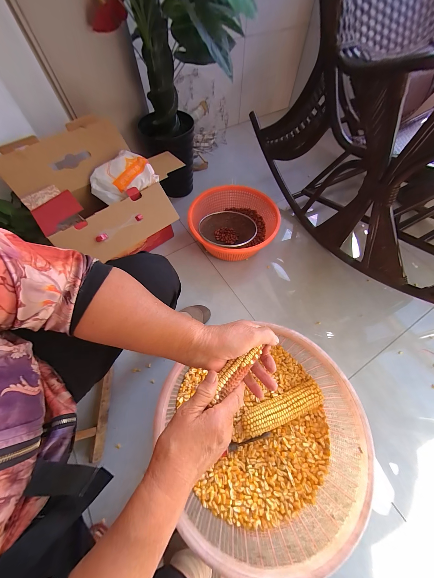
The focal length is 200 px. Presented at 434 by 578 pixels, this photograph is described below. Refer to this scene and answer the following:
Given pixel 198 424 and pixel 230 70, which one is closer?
pixel 198 424

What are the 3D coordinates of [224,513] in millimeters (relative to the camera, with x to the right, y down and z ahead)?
(13, 379, 340)

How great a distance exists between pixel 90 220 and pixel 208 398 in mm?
641

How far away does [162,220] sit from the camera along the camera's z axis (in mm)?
709

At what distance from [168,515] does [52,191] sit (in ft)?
2.650

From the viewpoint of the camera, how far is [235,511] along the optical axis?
34.2 cm

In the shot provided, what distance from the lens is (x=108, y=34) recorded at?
22.18 inches

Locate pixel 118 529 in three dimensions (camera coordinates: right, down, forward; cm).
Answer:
(-9.1, 22.3, 18.6)

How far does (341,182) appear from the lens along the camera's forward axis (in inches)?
35.64

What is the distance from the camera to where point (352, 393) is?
1.189ft

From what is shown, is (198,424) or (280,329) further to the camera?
(280,329)

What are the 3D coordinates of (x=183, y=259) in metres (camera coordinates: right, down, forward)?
(-0.153, -0.133, 0.917)

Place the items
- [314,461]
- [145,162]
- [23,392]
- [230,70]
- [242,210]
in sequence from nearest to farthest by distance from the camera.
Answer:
[23,392] → [314,461] → [230,70] → [145,162] → [242,210]

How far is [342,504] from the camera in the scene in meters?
0.317

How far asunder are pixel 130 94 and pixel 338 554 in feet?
4.133

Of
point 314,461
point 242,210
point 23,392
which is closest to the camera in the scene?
point 23,392

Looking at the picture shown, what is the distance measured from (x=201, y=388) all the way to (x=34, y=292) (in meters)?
0.216

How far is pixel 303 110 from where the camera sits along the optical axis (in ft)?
2.173

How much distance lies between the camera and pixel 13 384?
0.185 meters

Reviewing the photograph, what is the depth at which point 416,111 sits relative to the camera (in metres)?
0.659

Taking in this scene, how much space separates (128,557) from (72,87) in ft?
3.956

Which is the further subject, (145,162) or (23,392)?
(145,162)

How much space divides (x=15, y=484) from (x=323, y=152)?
133.6 centimetres
